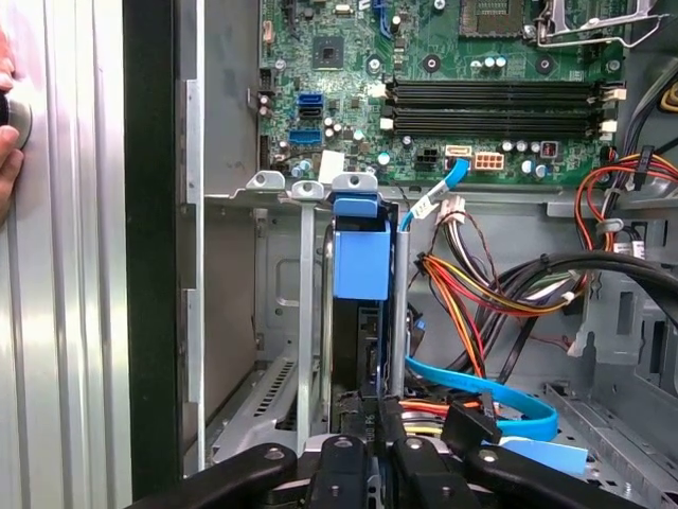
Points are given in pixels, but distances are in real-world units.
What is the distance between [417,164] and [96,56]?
10.39 inches

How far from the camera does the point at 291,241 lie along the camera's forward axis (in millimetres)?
323

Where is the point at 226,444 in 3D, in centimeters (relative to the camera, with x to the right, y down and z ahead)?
(-5.1, 8.4, 19.0)

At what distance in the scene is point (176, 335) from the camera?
0.155 metres

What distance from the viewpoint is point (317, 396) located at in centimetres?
17.4

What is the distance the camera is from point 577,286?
259 millimetres

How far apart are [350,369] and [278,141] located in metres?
0.191

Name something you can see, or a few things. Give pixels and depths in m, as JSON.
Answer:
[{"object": "disk", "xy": [358, 329], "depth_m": 0.169}]

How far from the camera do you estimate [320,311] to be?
17.3 cm

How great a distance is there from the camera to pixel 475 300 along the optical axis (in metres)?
0.244

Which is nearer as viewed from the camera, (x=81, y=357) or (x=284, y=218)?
(x=284, y=218)

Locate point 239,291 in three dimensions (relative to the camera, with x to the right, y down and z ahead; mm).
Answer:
(-67, 21, 284)

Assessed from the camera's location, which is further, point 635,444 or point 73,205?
point 73,205

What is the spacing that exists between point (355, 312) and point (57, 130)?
31.1cm

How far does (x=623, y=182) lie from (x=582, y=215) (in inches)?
1.23

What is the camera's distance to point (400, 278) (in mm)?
171

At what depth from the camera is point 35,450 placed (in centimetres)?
36.0

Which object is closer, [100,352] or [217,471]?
[217,471]
